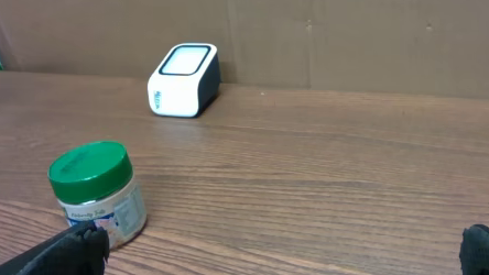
Operator: How much left-right adjustment before the fingers are lined up with the jar seen at 91,179 (inches)?
Robot: Just about 6.6 inches to the left.
Operator: How deep is the jar seen at 91,179 relative to the fingertips, in the gripper's pointing direction (inches)?
Robot: About 6.8 inches, forward only.
